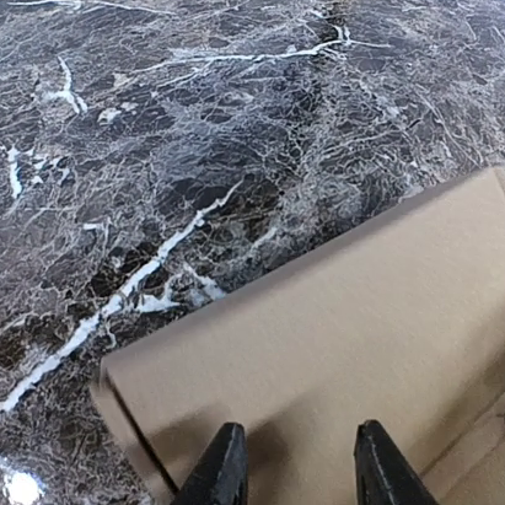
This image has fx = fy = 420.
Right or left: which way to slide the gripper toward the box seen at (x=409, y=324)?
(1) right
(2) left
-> (1)
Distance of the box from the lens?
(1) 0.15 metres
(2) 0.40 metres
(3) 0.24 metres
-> (1)
